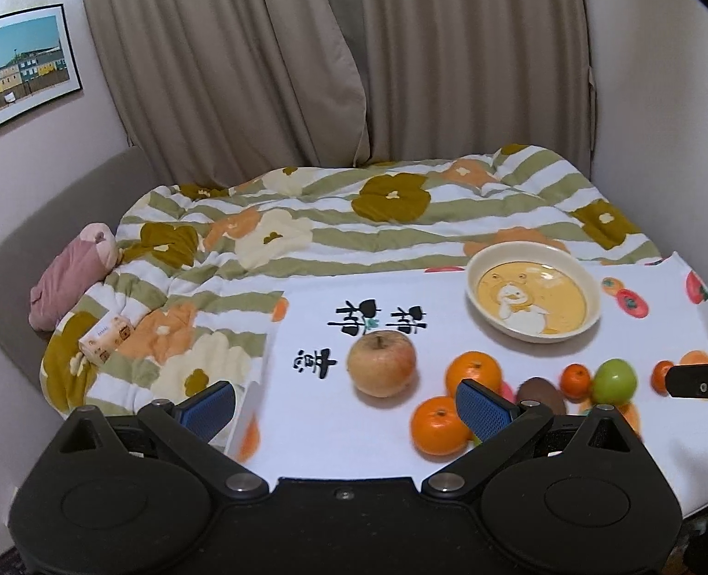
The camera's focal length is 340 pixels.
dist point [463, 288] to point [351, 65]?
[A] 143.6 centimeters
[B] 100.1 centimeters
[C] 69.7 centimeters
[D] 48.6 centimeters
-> [B] 100.1 centimeters
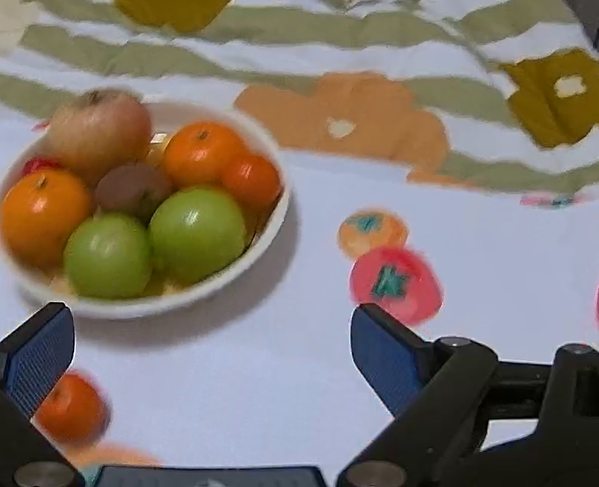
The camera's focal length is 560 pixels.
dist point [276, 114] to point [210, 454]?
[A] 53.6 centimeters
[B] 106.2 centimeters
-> [A] 53.6 centimeters
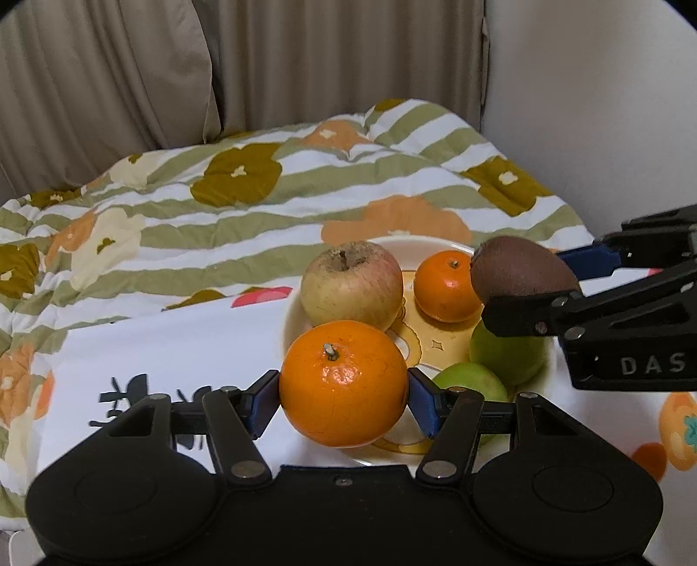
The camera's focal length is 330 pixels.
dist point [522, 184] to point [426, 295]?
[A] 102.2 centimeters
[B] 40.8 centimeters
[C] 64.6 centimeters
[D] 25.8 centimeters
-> [C] 64.6 centimeters
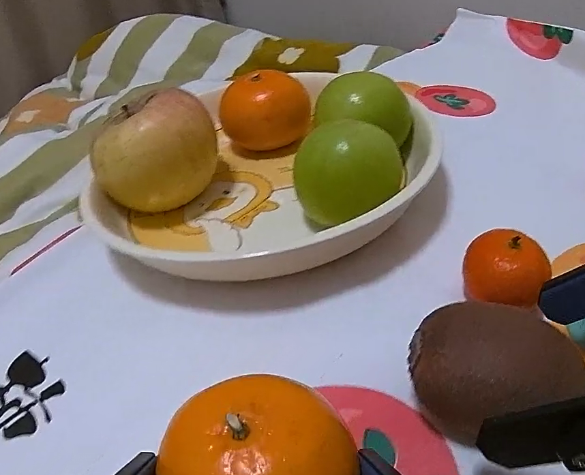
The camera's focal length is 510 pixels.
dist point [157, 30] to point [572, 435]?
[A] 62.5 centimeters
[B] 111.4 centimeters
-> [B] 111.4 centimeters
